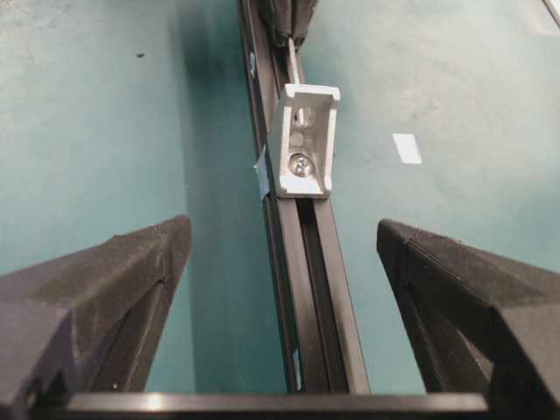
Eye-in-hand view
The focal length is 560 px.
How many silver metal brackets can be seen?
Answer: There is one silver metal bracket.
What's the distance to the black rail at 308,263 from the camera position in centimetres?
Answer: 18.1 centimeters
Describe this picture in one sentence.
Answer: Two dark gripper fingers reach over a dark grooved rail with a silver metal bracket on it, all above a green surface.
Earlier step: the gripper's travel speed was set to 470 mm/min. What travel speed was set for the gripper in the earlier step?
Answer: 470 mm/min
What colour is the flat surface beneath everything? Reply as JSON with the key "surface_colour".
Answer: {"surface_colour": "green"}
